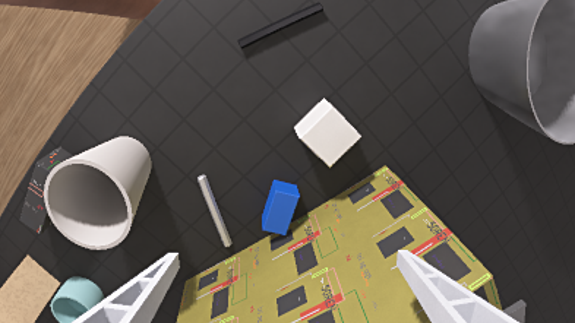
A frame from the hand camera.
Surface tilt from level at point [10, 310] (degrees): 74 degrees
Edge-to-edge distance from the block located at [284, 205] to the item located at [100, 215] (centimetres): 10.4 cm
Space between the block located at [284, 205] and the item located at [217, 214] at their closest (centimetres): 3.4 cm
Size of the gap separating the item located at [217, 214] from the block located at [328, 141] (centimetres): 8.7 cm
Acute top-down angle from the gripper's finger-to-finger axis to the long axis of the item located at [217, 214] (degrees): 75 degrees
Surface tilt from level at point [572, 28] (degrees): 82 degrees
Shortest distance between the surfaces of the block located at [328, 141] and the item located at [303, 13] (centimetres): 6.6 cm
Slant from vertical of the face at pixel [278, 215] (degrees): 90 degrees
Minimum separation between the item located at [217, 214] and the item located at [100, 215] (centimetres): 4.2 cm
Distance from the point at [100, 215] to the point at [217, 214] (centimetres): 10.4 cm
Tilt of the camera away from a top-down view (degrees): 20 degrees
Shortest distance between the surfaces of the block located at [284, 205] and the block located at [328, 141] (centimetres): 3.6 cm
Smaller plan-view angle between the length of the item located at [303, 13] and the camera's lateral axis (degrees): 25 degrees
